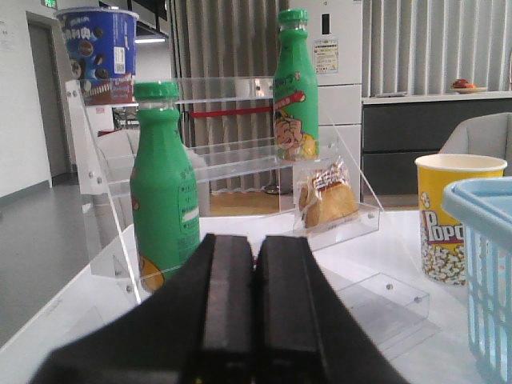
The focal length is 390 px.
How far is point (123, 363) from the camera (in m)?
0.062
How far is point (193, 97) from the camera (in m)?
0.526
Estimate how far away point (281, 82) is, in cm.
54.0
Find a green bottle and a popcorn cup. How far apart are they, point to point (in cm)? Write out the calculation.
Green bottle: pixel (162, 180), depth ≈ 36.8 cm
Popcorn cup: pixel (443, 259), depth ≈ 57.4 cm
Difference across the image ≈ 37.8 cm
Depth difference = 57.4 − 36.8 = 20.6 cm
Straight-line distance = √(difference across the image² + depth difference²) = √(37.8² + 20.6²) = 43.0 cm
